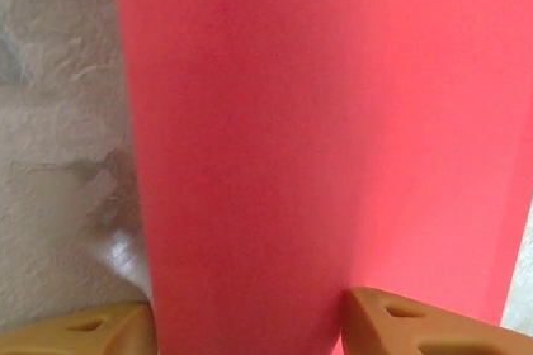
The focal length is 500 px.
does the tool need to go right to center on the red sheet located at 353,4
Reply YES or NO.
YES
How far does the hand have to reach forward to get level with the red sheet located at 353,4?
6 millimetres
